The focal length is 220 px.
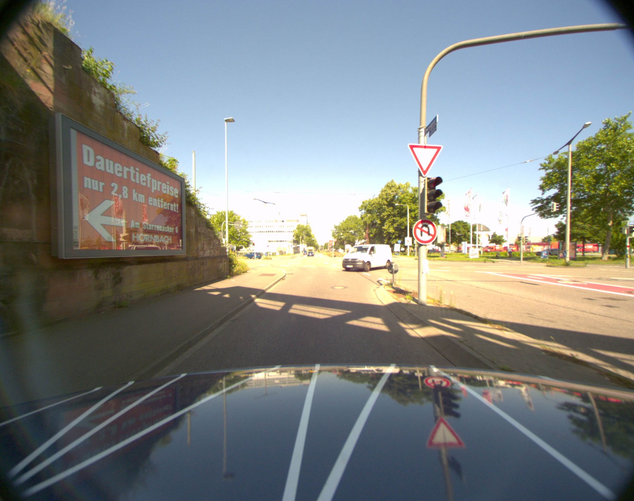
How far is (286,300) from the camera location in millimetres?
7635

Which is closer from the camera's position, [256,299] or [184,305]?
[184,305]

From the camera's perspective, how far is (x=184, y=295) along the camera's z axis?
8.22 m

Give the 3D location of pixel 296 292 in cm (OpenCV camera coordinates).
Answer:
(-85, 171, 912)

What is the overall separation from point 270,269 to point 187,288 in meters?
11.4

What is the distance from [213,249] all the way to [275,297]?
488cm

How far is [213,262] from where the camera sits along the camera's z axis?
1087 centimetres

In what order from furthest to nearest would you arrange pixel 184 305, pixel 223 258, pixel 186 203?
pixel 223 258
pixel 186 203
pixel 184 305

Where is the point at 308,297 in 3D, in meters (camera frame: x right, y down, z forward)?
(-0.32, 1.69, 8.03)

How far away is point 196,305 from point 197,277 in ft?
10.9

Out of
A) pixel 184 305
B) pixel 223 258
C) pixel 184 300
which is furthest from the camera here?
pixel 223 258

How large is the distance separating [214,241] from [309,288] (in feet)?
17.8

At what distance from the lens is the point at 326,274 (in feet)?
52.6

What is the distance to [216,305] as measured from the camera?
6.64 metres

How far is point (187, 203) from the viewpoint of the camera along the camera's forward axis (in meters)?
8.60

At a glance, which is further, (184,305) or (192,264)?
(192,264)

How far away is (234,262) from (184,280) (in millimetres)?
4962

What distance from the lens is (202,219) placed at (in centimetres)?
1059

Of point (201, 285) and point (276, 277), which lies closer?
point (201, 285)

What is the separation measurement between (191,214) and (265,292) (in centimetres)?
449

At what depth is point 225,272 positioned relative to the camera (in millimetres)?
12218

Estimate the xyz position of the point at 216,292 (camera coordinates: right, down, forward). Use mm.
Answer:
(-3857, 1624, 8557)

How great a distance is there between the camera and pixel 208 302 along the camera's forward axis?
6931 mm
